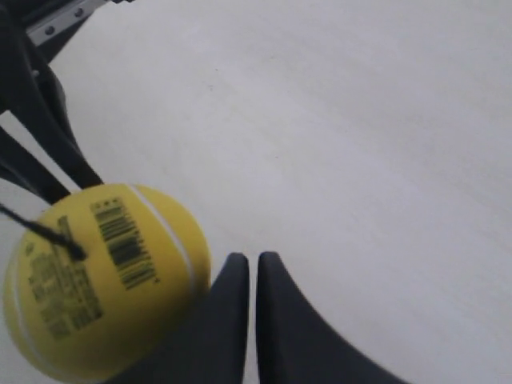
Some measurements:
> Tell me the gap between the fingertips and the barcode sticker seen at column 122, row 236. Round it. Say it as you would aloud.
four centimetres
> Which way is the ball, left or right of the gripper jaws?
left
